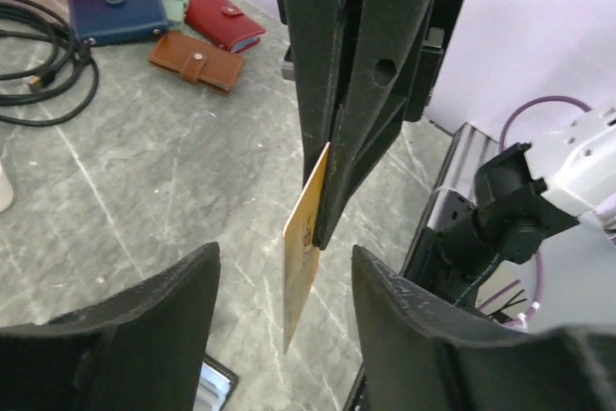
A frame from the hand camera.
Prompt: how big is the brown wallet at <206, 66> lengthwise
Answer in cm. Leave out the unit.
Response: 10.4

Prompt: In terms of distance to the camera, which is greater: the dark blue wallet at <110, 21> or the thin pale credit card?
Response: dark blue wallet

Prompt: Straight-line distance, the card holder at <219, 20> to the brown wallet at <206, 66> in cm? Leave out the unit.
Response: 10.5

